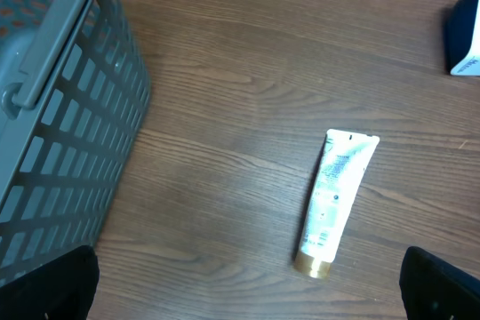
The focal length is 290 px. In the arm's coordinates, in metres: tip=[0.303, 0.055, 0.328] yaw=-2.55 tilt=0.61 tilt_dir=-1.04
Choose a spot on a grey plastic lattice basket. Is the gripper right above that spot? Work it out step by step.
Grey plastic lattice basket: pixel (55, 79)
Going straight down, the gripper lands at: (234, 218)
Error right in the picture ≈ -0.123 m
Error up in the picture ≈ 0.100 m
Picture right, in the arm's axes = (cos(yaw), sin(yaw)) = (cos(-2.55), sin(-2.55)) = (-0.830, -0.558)
Picture up, in the arm's axes = (-sin(yaw), cos(yaw)) = (0.558, -0.830)
Move = error right × picture right + error up × picture up = -0.123 × (-0.830, -0.558) + 0.100 × (0.558, -0.830) = (0.158, -0.014) m
Target = tip + move = (0.303, 0.055) + (0.158, -0.014) = (0.461, 0.041) m
Length of the move = √(0.158² + (-0.014)²) = 0.159 m
Lined up (within 0.02 m)? 0.159 ≥ 0.02, so no
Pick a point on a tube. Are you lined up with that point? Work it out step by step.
Tube: pixel (349, 147)
Going straight down, the gripper lands at: (234, 218)
Error right in the picture ≈ 0.167 m
Error up in the picture ≈ 0.106 m
Picture right, in the arm's axes = (cos(yaw), sin(yaw)) = (cos(-2.55), sin(-2.55)) = (-0.830, -0.558)
Picture up, in the arm's axes = (-sin(yaw), cos(yaw)) = (0.558, -0.830)
Move = error right × picture right + error up × picture up = 0.167 × (-0.830, -0.558) + 0.106 × (0.558, -0.830) = (-0.079, -0.181) m
Target = tip + move = (0.303, 0.055) + (-0.079, -0.181) = (0.224, -0.126) m
Length of the move = √((-0.079)² + (-0.181)²) = 0.197 m
Lined up (within 0.02 m)? 0.197 ≥ 0.02, so no
